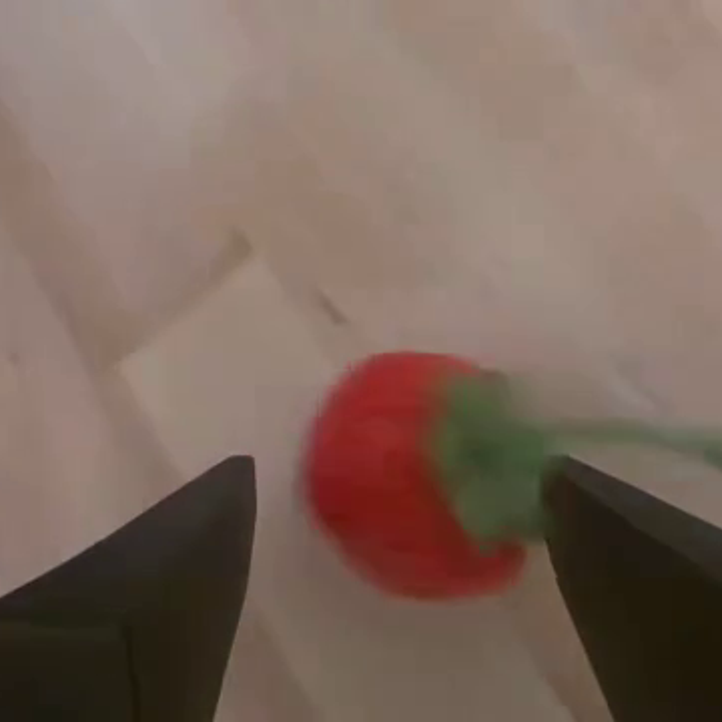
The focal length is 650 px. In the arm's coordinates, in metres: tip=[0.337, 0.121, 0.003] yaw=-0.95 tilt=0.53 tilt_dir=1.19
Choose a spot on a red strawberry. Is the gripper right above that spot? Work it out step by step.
Red strawberry: pixel (428, 454)
Going straight down, the gripper lands at: (409, 475)
Error right in the picture ~ 0.003 m
Error up in the picture ~ 0.003 m
Picture right, in the arm's axes = (cos(yaw), sin(yaw)) = (cos(-0.95), sin(-0.95)) = (0.582, -0.813)
Picture up, in the arm's axes = (-sin(yaw), cos(yaw)) = (0.813, 0.582)
Move = error right * picture right + error up * picture up = 0.003 * (0.582, -0.813) + 0.003 * (0.813, 0.582) = (0.004, -0.001) m
New position = tip + move = (0.337, 0.121) + (0.004, -0.001) = (0.341, 0.120) m
Distance to move = sqrt(0.004**2 + (-0.001)**2) = 0.004 m
Lined up (within 0.02 m)? 0.004 < 0.02, so yes
